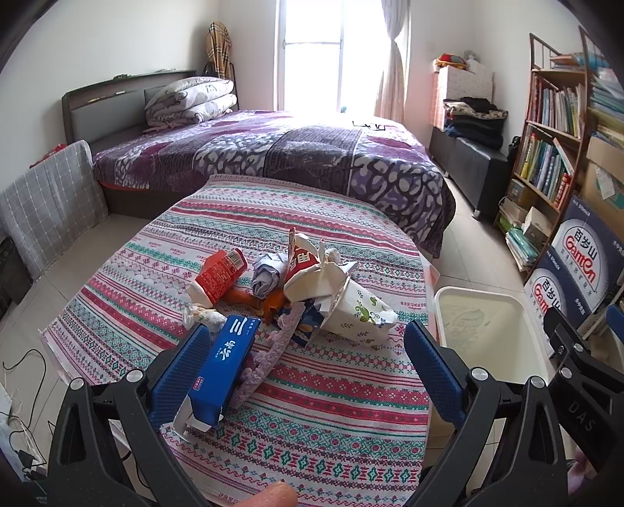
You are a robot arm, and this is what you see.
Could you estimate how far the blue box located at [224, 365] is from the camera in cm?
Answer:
19.6 cm
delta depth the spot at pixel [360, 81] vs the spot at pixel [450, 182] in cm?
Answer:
45.5 cm
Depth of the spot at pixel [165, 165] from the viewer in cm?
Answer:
77.8 cm
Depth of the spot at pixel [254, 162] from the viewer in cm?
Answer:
69.5 cm
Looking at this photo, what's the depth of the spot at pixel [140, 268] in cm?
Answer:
37.3 cm
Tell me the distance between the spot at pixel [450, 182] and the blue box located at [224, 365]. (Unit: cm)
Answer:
197.6 cm
